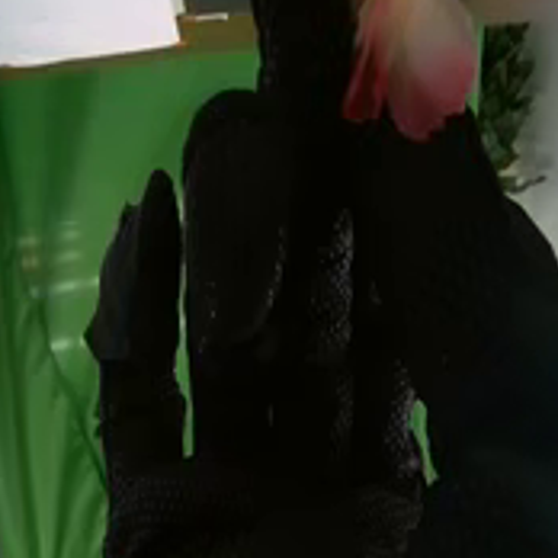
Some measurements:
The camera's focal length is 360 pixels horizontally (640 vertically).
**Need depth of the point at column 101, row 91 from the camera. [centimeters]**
108.3

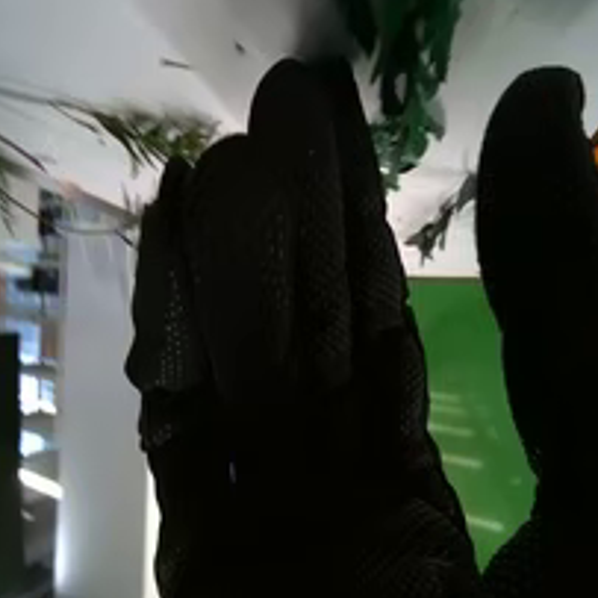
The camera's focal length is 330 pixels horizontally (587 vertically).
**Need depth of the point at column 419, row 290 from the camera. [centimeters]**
123.7

